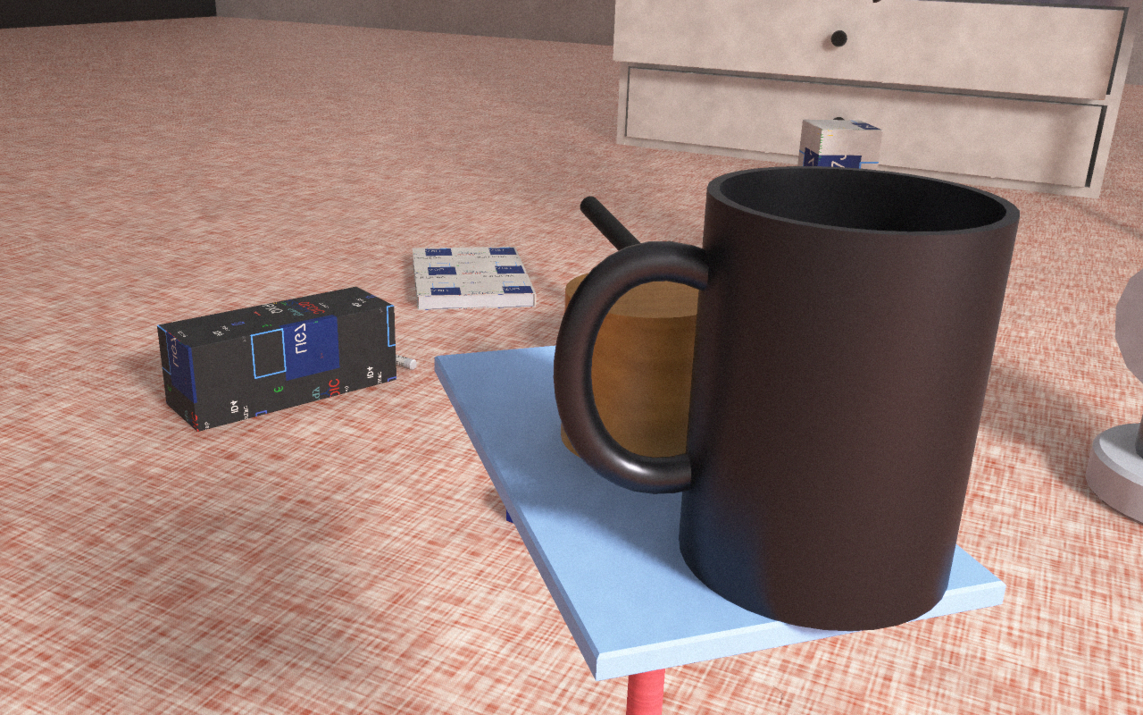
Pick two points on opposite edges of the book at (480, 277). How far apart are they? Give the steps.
True span ≈ 13.2 cm
Endpoints: (415, 279), (528, 276)
Span in pixels = sqrt((528 - 415)^2 + (279 - 276)^2) = 113 px
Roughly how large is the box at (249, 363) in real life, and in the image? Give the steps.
True span ≈ 20.0 cm
Endpoints: (163, 380), (395, 336)
Span in pixels = sqrt((395 - 163)^2 + (380 - 336)^2) = 236 px
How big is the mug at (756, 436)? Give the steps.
True span ≈ 11.9 cm
Endpoints: (725, 599), (810, 166)
Span in pixels = sqrt((810 - 725)^2 + (599 - 166)^2) = 441 px
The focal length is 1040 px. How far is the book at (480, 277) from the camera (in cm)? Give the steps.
Depth = focal length * true span / span in pixels = 1040 * 13.2 / 113 = 121.5 cm
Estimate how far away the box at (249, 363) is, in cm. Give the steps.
Depth = focal length * true span / span in pixels = 1040 * 20.0 / 236 = 88.1 cm
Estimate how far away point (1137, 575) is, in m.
0.70
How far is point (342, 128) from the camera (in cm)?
224.0
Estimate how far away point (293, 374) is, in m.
0.89
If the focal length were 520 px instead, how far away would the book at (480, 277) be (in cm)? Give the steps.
Depth = focal length * true span / span in pixels = 520 * 13.2 / 113 = 60.7 cm
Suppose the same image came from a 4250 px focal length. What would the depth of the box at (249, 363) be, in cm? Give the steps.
Depth = focal length * true span / span in pixels = 4250 * 20.0 / 236 = 360.2 cm
